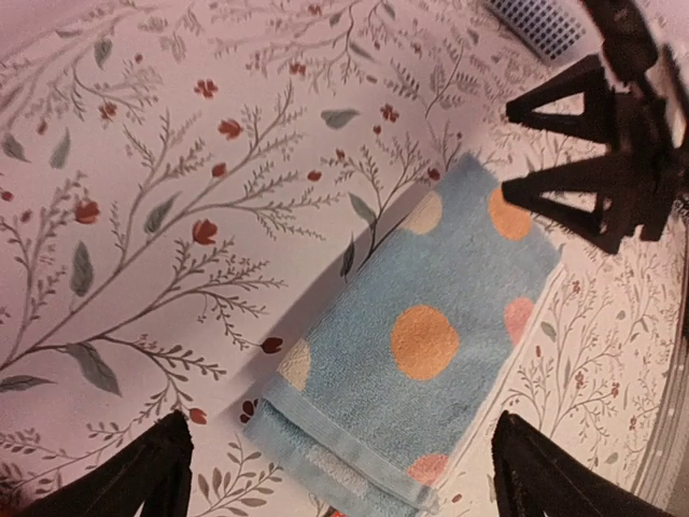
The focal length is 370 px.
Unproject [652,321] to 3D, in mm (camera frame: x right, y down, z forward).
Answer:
(400, 88, 349)

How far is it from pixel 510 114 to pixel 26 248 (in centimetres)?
33.3

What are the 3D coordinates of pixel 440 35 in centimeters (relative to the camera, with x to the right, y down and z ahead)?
(11.0, -24.1, 34.7)

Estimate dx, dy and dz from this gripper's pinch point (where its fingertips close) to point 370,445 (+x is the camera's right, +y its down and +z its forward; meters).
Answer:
(0.016, 0.054, 0.089)

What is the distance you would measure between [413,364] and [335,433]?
5.9cm

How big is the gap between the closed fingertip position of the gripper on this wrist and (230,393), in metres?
0.107

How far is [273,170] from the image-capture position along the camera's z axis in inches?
8.95

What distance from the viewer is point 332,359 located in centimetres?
18.6

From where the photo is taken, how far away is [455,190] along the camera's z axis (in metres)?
0.255

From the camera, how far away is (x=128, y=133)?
20.0cm

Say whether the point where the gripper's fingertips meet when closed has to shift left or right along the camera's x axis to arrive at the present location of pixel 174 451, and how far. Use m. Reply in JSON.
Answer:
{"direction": "left", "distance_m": 0.045}

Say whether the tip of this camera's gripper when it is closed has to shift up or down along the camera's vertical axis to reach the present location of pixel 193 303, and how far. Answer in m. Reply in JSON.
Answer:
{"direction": "up", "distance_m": 0.025}

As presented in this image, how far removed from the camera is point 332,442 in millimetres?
178

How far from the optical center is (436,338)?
0.209m

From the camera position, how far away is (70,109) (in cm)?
18.9

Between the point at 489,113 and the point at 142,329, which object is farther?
the point at 489,113

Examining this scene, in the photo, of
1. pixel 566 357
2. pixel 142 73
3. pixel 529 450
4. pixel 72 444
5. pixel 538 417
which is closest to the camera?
pixel 529 450

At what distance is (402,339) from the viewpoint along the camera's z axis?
0.667 feet

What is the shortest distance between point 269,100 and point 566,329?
309 mm

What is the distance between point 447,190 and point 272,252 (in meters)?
0.130

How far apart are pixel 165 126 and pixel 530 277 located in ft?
0.925

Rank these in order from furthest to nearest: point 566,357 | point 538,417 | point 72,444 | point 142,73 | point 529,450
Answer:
point 566,357
point 538,417
point 142,73
point 72,444
point 529,450

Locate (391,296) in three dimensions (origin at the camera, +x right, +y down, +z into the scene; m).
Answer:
(0.029, 0.025, 0.210)

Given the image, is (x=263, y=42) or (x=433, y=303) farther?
(x=263, y=42)

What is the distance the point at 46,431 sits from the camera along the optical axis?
0.136 meters

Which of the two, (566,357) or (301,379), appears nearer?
(301,379)

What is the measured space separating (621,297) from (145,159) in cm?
46.9
